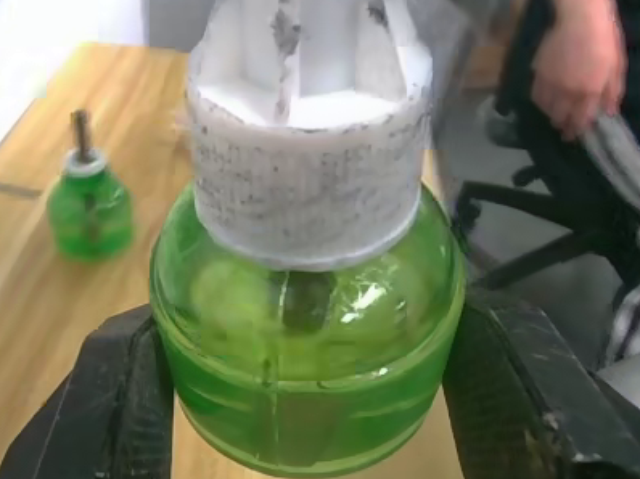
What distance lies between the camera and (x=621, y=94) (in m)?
0.874

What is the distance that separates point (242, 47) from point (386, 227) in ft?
0.077

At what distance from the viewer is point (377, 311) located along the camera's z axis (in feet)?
0.239

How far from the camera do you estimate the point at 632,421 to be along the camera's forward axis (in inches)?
2.62

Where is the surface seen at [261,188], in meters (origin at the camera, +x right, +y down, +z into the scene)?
(-0.006, -0.005, 0.062)

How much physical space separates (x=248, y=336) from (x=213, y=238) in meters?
0.012

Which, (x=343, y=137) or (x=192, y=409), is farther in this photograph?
(x=192, y=409)

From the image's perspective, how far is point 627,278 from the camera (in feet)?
2.894

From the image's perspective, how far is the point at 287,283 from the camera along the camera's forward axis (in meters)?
0.070

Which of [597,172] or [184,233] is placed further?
[597,172]

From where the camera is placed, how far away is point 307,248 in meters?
0.066

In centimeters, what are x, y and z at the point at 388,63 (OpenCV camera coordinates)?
(0.6, -1.6, 6.0)

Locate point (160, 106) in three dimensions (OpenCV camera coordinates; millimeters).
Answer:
(-119, -99, 471)

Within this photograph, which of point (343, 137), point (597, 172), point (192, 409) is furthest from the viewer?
point (597, 172)

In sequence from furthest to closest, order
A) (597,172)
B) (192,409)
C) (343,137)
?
(597,172), (192,409), (343,137)

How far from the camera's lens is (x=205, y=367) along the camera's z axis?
7.6 centimetres

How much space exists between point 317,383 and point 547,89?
85.9 cm

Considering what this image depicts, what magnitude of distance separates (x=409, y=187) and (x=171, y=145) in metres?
0.383

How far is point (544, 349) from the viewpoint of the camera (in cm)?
7.4

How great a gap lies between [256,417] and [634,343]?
0.881 metres

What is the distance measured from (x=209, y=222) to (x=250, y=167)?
0.035ft

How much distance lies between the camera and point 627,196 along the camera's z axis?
857 millimetres
